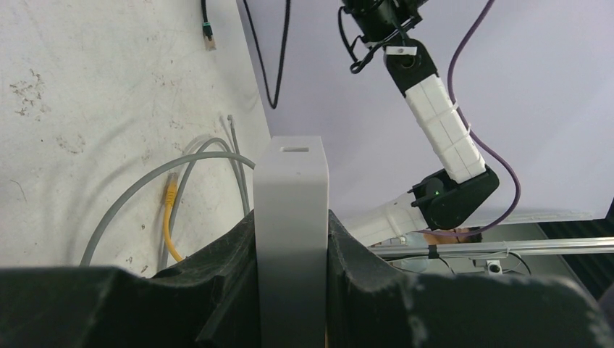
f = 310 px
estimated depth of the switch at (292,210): 9.3 cm
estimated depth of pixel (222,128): 54.1 cm
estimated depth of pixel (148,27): 37.5 cm
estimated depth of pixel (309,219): 9.3 cm
